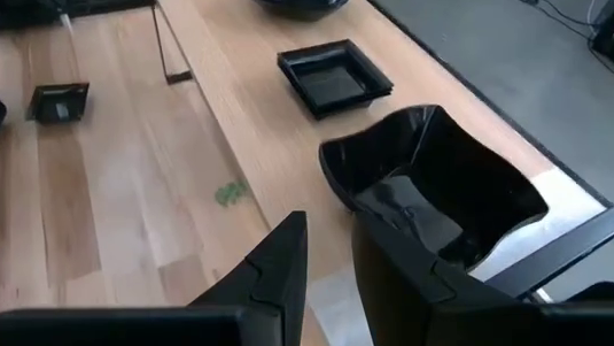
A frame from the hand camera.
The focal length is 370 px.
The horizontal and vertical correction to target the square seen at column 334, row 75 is 1.6 centimeters right and 1.9 centimeters up.
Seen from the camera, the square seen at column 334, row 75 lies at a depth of 27.4 centimeters.
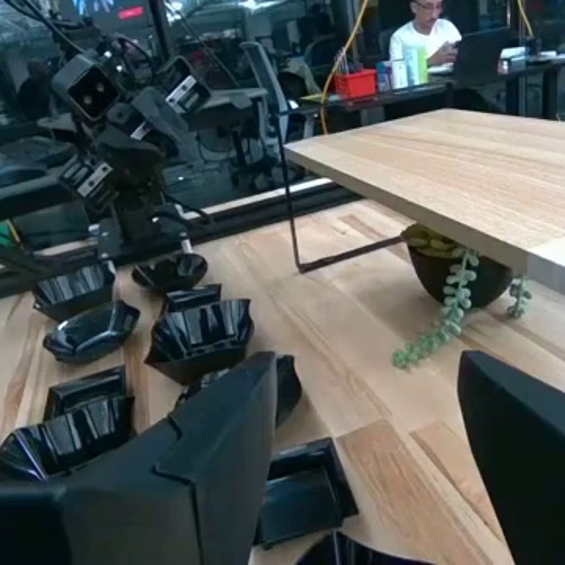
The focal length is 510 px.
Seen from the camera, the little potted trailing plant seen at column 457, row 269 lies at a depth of 41.1 centimeters.
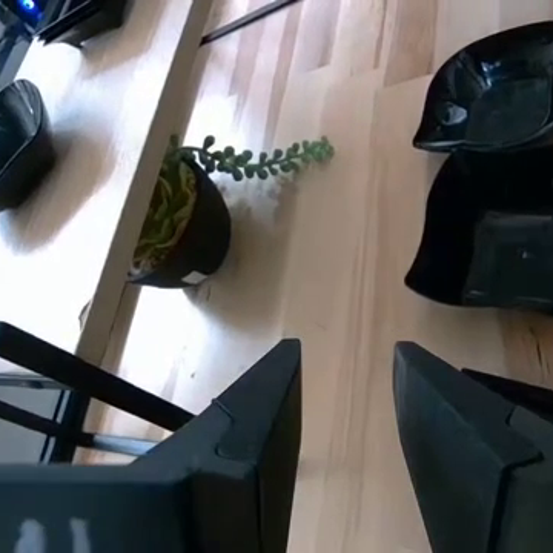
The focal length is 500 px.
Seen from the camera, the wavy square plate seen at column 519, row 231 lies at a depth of 27.2 centimeters.
